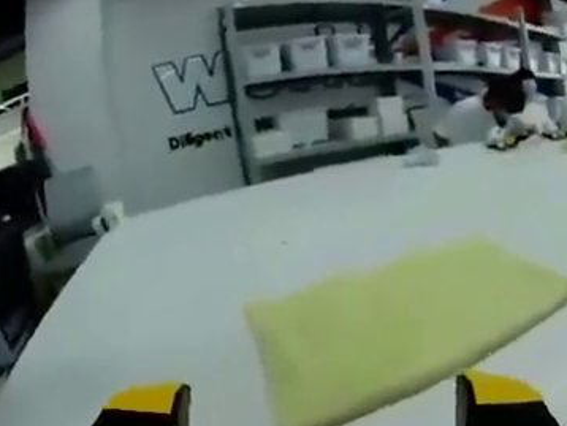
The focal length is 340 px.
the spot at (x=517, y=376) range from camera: 216 millimetres.
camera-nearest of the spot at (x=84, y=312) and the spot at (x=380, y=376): The spot at (x=380, y=376).
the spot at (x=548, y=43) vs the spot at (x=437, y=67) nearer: The spot at (x=437, y=67).
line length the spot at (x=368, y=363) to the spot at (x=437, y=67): 2818 millimetres.
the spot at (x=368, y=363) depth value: 285 millimetres.
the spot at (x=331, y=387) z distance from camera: 266 millimetres.
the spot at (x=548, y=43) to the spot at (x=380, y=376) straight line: 5228 millimetres.
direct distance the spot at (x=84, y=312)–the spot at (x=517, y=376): 597 millimetres.
